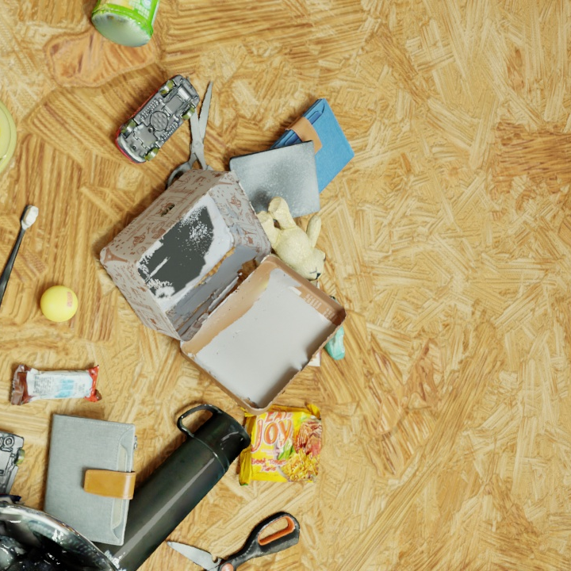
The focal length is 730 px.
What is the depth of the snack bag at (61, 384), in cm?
81.0
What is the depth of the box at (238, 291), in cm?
86.7
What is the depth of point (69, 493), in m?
0.777
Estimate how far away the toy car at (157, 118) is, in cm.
86.6
